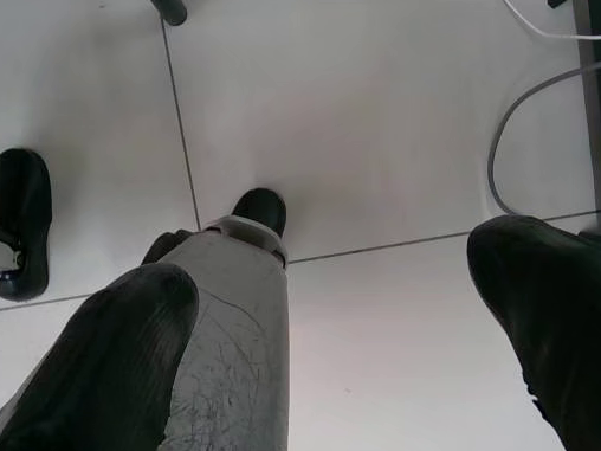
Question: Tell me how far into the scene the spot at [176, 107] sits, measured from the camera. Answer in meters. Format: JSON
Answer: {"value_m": 0.601}

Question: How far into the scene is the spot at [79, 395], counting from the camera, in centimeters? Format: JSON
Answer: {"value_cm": 6.1}

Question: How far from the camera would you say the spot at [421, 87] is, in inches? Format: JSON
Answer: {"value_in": 23.7}

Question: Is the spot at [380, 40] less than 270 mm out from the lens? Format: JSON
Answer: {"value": false}

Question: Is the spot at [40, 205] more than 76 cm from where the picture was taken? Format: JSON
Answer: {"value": false}

